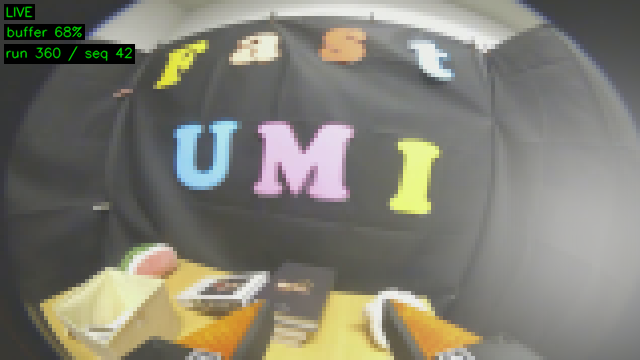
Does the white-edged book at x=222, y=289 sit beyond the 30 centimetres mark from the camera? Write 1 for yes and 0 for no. 1
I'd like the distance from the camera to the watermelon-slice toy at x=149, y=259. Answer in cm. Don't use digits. Fifty-six centimetres
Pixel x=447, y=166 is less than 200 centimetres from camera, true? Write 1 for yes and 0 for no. 1
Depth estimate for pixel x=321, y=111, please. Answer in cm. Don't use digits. Eighty-five centimetres
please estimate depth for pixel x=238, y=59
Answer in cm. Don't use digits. Eighty-six centimetres
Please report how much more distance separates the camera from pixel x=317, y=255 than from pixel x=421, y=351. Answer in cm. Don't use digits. Eighty centimetres
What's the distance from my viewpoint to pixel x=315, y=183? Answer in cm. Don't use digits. Eighty-five centimetres
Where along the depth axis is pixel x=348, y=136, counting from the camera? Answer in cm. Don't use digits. Eighty-four centimetres
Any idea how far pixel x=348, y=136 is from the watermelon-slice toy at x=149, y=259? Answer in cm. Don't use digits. Eighty-nine centimetres
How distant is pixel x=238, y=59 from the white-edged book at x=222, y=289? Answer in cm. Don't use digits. One hundred six centimetres
